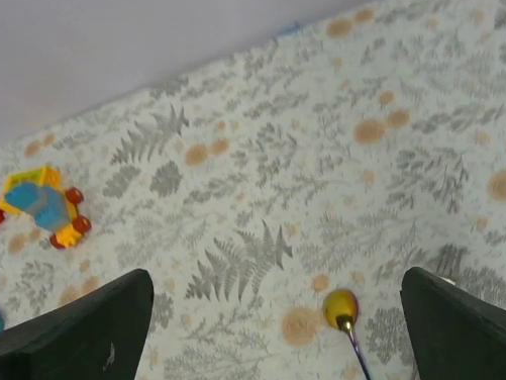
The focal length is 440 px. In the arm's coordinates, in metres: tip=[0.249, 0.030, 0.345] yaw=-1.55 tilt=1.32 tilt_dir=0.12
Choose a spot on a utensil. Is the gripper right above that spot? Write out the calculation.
Utensil: pixel (341, 302)
Spot straight below the gripper: (405, 374)
Gap right in the image: about -0.058 m
Gap up in the image: about 0.077 m
Image right, in the arm's axes = (cos(yaw), sin(yaw)) = (cos(-1.55), sin(-1.55)) = (0.021, -1.000)
Image up, in the arm's axes = (-sin(yaw), cos(yaw)) = (1.000, 0.021)
Move = gap right * image right + gap up * image up = -0.058 * (0.021, -1.000) + 0.077 * (1.000, 0.021) = (0.076, 0.060) m
Goal = tip + move = (0.249, 0.030) + (0.076, 0.060) = (0.325, 0.090) m
Length of the move = sqrt(0.076^2 + 0.060^2) = 0.097 m
Lined up (within 0.02 m)? 0.097 >= 0.02, so no
